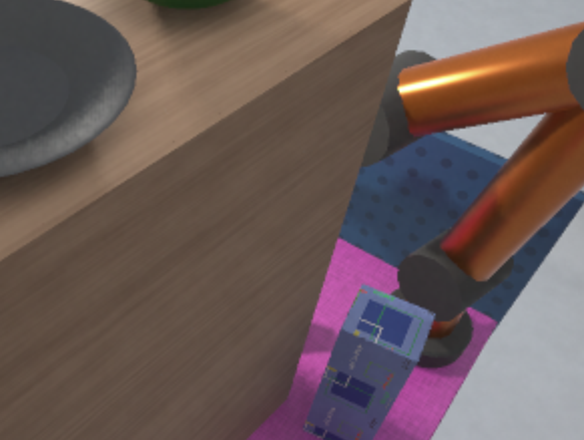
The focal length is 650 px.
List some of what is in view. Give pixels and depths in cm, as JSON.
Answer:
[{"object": "box", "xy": [368, 368], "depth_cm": 65.2}]

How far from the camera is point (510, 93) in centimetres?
60.8

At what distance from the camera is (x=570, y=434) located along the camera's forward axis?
65.93 inches

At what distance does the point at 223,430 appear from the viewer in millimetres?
656

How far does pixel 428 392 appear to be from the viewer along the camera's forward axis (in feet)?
2.782

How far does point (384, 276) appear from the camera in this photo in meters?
0.976

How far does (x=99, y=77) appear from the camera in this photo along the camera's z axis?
0.323 m

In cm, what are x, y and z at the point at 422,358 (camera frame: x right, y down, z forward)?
(16.2, 17.8, 85.6)

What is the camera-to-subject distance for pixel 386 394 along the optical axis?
0.667 m

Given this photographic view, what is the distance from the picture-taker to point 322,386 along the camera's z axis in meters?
0.704
